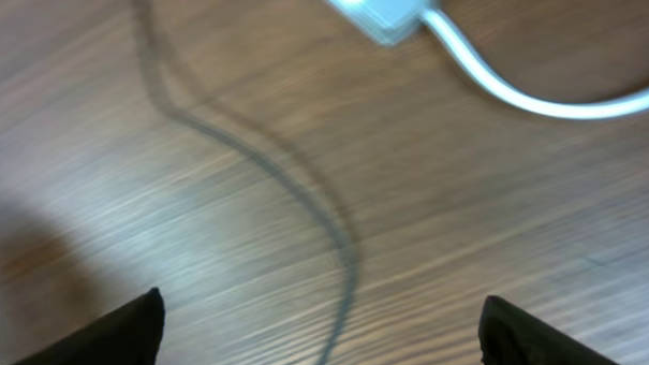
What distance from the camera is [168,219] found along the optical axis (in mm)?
261

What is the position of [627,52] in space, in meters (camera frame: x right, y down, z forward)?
(0.189, -0.081, 0.217)

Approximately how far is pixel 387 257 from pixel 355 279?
2.7 cm

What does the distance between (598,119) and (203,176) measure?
0.878ft

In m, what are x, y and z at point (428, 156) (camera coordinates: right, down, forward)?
(0.070, -0.018, 0.234)

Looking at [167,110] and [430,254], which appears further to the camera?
[167,110]

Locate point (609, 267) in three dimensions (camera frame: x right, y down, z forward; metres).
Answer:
(0.177, 0.053, 0.215)

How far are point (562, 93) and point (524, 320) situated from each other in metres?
0.201

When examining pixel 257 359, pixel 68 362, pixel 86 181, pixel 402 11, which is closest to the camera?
pixel 68 362

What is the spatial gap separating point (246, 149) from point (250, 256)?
7.7cm

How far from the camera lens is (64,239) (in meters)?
0.275

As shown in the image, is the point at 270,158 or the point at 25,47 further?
the point at 25,47

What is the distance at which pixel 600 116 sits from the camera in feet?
0.684

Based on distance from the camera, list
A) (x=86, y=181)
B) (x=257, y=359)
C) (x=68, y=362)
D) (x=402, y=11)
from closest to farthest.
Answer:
(x=68, y=362)
(x=402, y=11)
(x=257, y=359)
(x=86, y=181)

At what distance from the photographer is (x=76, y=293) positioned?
271mm

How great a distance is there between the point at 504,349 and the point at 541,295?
0.562ft

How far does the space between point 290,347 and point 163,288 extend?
0.105 m

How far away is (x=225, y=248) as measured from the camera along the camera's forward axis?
0.831 feet

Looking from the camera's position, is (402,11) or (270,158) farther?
(270,158)

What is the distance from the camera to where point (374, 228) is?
238mm

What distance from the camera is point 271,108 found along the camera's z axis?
0.252 m

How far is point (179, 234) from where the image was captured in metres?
0.259

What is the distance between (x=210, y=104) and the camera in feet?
0.852
